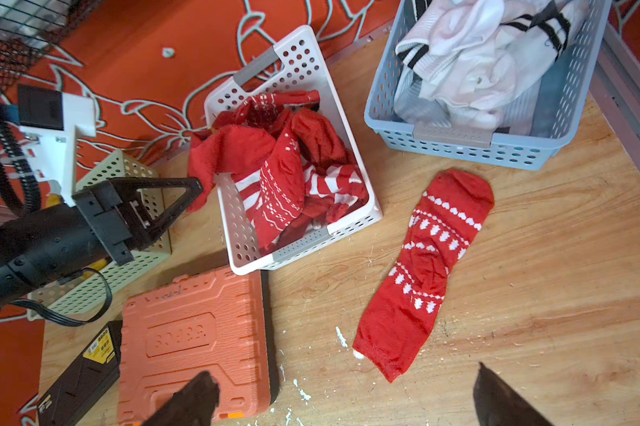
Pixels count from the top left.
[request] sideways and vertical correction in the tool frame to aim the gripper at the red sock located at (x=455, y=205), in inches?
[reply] right 5.3 in, down 1.5 in
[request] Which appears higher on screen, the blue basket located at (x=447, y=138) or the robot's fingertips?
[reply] the blue basket located at (x=447, y=138)
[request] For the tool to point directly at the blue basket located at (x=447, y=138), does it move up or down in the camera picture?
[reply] up
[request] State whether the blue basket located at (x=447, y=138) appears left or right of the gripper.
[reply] right
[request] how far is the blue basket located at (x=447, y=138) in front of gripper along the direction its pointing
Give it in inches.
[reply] approximately 9.4 in
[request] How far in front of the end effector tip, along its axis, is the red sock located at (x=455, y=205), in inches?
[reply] approximately 10.1 in
